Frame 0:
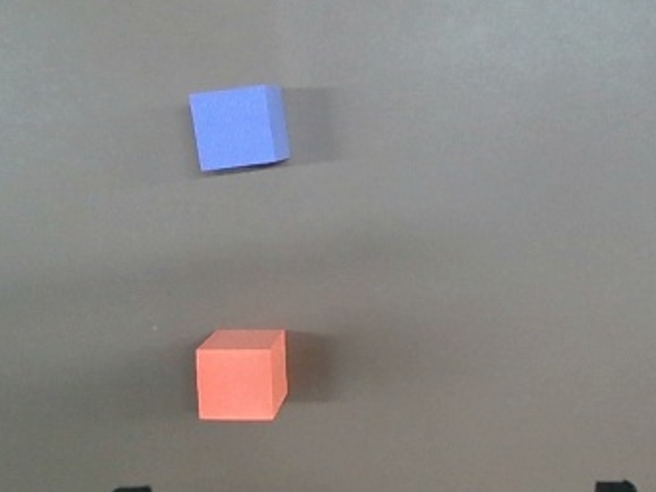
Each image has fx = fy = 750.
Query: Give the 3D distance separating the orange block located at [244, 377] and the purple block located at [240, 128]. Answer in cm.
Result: 20.3
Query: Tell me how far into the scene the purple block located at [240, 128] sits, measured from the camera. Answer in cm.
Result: 59.6
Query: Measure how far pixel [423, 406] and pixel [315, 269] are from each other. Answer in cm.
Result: 15.8
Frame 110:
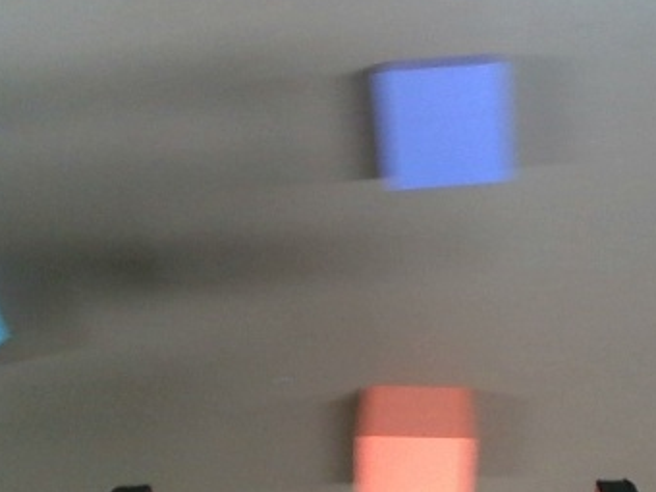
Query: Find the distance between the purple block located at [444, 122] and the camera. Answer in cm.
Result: 36.9
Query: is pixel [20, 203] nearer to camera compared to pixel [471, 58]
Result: No.
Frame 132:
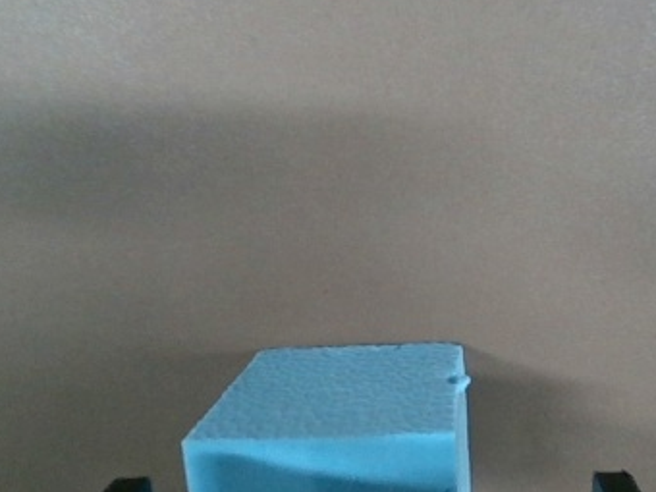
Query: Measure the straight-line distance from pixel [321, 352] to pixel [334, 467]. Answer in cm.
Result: 6.9
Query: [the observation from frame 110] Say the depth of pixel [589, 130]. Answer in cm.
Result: 41.5
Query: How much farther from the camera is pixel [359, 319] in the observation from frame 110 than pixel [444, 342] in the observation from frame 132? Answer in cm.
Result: 26.3
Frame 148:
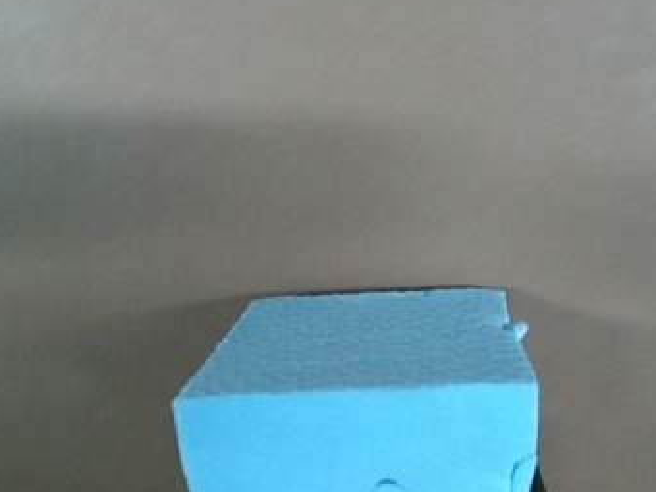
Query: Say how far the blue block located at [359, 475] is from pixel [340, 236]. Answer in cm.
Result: 7.0
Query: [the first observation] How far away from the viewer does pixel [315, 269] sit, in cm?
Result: 66.7
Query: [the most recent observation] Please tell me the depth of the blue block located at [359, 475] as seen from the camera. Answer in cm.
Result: 12.8
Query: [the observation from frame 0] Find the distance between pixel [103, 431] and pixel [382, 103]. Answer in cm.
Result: 39.9
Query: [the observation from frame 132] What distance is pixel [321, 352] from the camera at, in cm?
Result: 21.4
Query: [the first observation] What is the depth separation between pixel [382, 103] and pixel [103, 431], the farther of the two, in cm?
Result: 9.8
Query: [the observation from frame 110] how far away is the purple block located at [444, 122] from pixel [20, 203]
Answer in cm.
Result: 26.8
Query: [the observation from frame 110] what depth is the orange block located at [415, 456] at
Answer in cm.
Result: 43.5
